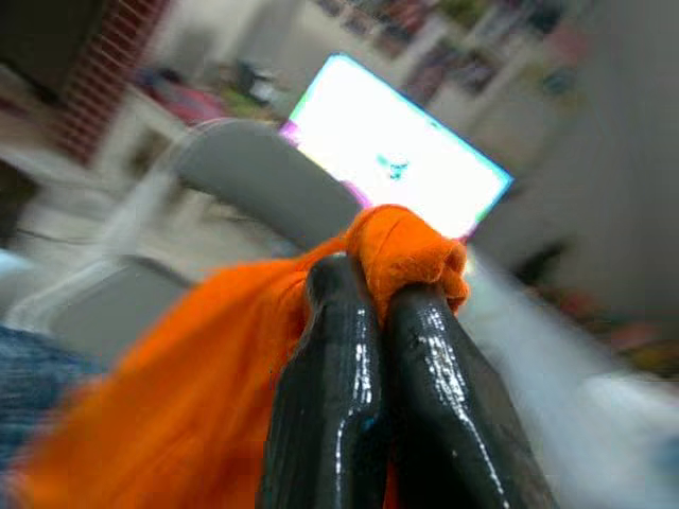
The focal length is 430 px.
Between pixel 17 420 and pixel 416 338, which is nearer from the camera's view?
pixel 416 338

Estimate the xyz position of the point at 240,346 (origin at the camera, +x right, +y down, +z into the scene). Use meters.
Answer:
(-0.027, 0.024, 0.113)

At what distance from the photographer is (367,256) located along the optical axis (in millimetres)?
80

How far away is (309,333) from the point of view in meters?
0.07

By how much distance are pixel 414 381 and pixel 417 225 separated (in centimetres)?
3.1

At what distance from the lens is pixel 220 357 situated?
117 mm

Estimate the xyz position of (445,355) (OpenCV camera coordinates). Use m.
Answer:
(0.015, 0.014, 0.061)

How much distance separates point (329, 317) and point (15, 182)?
101.3 centimetres

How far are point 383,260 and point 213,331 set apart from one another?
0.07 metres

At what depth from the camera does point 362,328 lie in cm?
6.6

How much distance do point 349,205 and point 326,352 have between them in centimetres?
79.3

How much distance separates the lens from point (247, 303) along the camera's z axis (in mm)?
120

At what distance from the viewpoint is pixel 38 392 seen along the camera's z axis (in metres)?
0.27

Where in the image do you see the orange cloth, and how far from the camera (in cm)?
(408, 245), 7.6 cm

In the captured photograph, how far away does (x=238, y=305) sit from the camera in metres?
0.12

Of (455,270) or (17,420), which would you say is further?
(17,420)

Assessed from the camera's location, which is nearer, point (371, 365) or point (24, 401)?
point (371, 365)

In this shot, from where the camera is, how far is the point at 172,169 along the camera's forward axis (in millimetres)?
790
